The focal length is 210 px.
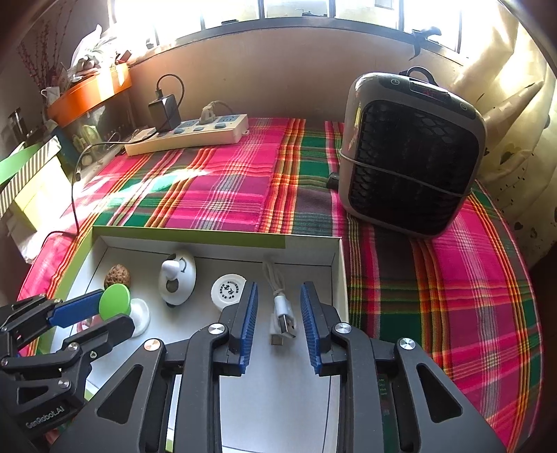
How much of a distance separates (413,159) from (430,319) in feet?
0.40

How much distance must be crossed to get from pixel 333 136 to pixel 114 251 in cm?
34.7

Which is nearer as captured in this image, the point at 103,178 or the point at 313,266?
the point at 313,266

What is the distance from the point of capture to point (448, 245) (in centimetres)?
16.8

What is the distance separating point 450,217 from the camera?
0.439 ft

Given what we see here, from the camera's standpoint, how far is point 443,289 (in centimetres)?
14.0

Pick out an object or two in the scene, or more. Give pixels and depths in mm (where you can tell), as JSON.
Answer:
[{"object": "grey heater", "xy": [410, 157], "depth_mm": 123}, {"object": "white USB cable", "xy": [280, 307]}]

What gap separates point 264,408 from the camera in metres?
0.10

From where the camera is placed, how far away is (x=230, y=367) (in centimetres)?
6.4

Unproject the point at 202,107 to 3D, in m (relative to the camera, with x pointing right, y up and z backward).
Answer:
(-0.177, 0.303, -0.427)

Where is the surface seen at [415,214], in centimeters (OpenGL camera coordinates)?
(11.3, 1.6, -14.9)

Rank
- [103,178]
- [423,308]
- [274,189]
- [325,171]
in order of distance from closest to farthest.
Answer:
[423,308] < [274,189] < [325,171] < [103,178]

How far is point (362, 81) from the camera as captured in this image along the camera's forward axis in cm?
11.6

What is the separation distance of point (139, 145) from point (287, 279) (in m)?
0.38

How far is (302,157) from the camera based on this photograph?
27.4 centimetres

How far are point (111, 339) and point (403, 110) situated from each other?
0.23 metres

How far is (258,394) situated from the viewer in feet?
0.35
